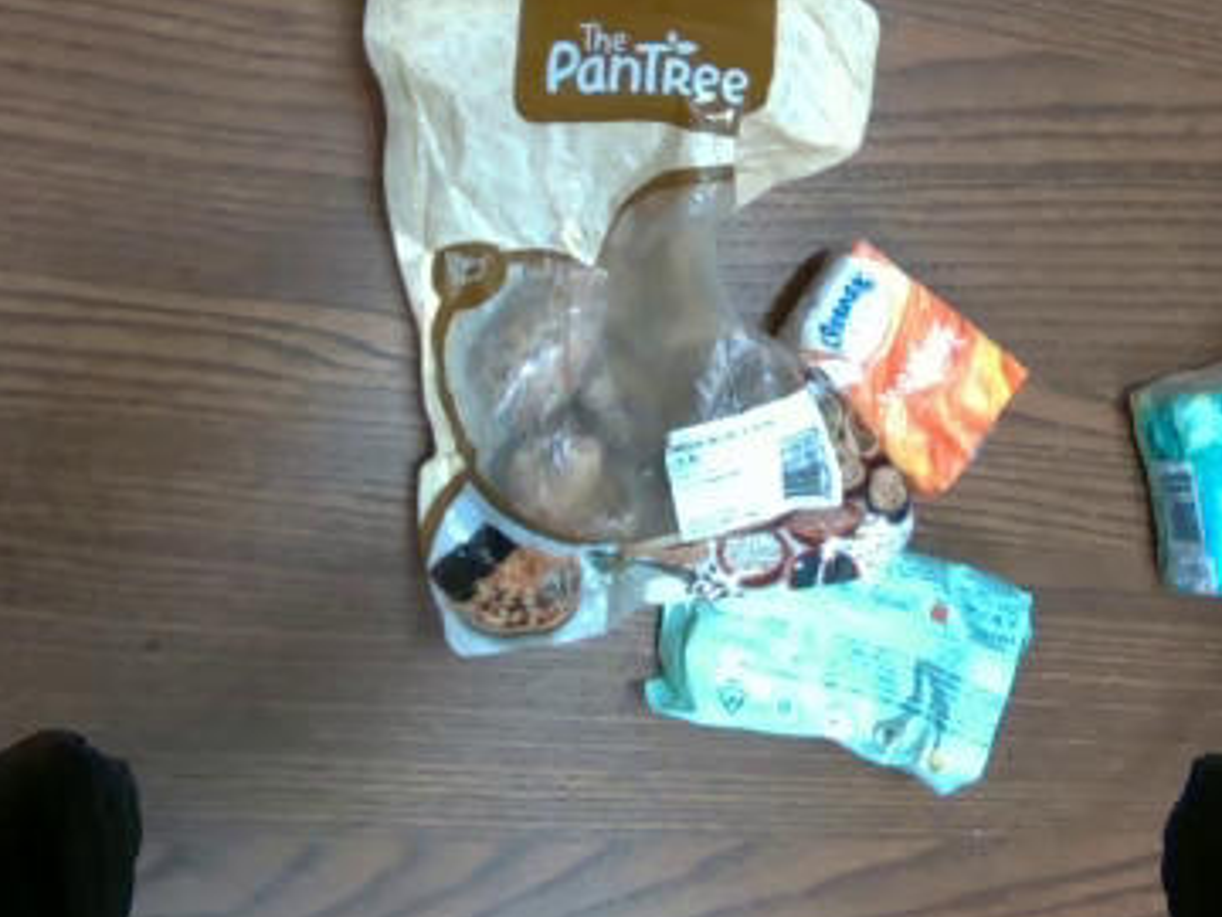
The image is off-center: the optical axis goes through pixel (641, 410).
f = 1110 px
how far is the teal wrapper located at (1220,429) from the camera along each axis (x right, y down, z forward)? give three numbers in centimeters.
(19.5, 0.6, 36.8)

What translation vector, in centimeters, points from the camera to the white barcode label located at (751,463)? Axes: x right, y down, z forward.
(3.2, 1.5, 30.9)

